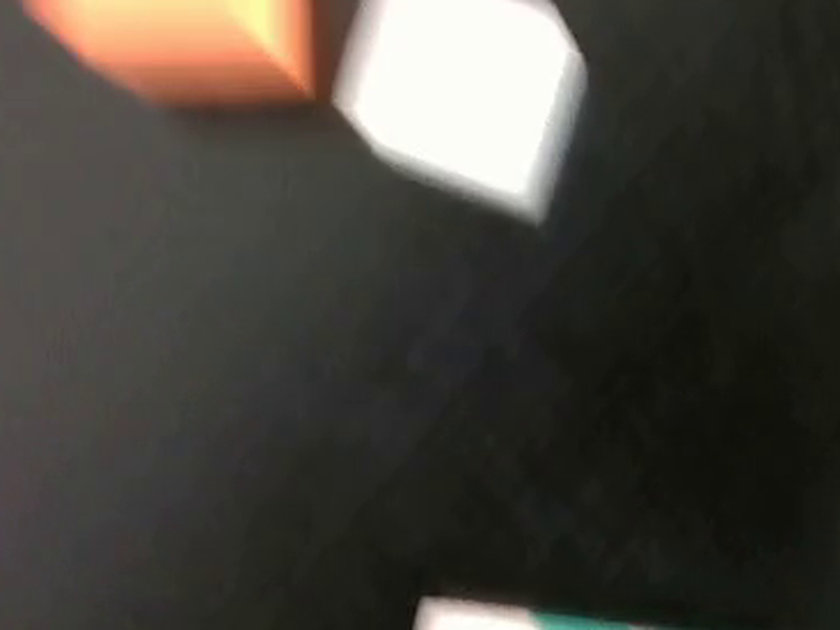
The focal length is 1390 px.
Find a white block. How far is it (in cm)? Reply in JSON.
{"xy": [461, 83], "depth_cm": 28.4}
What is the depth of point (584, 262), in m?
0.302
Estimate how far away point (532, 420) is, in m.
0.298
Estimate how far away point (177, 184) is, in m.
0.310
